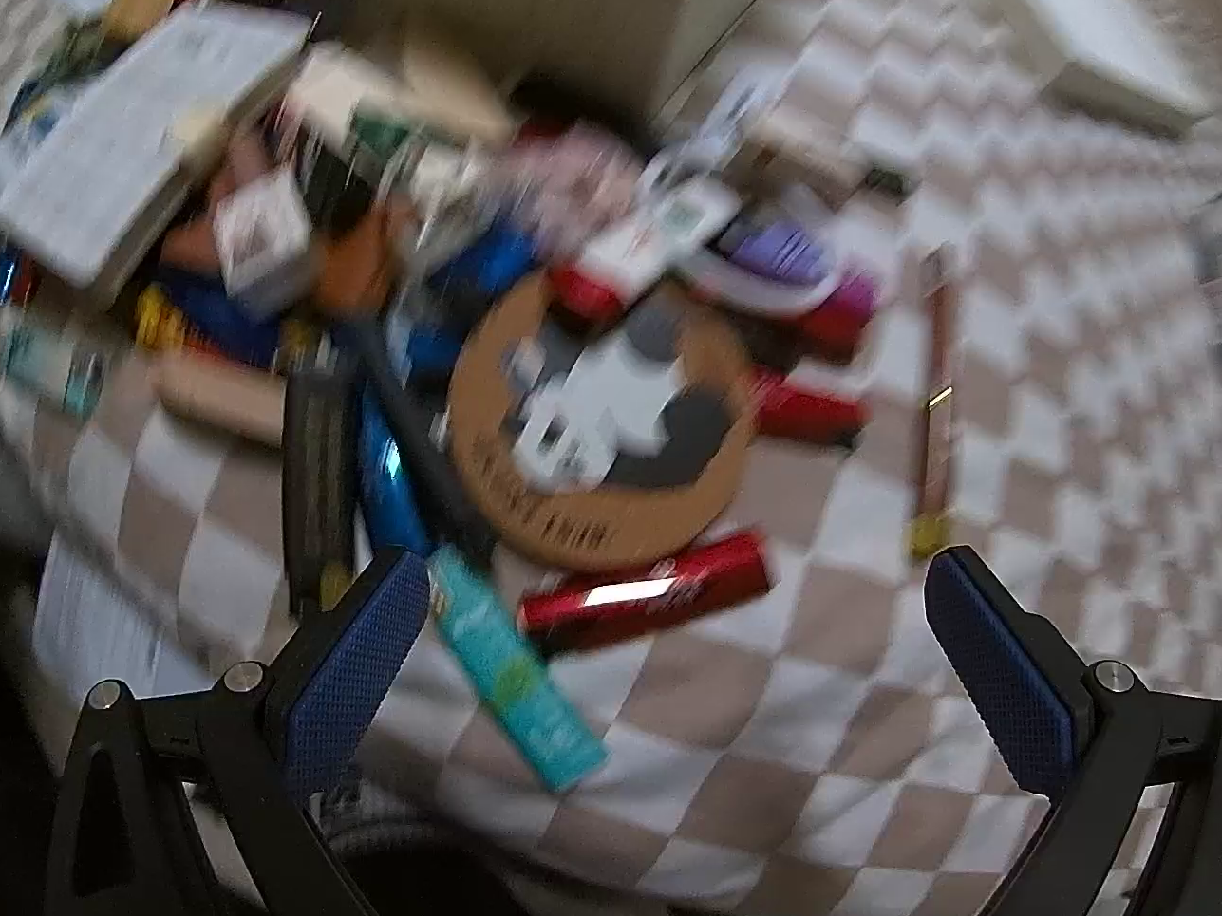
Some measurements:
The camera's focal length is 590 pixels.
If air were blown at the white checked notebook at (235, 52) from the photo's middle outward, which way would the white checked notebook at (235, 52) be pushed, right or left? left
To look directly at the white checked notebook at (235, 52), should a person sharing the camera's viewpoint turn right or left? left
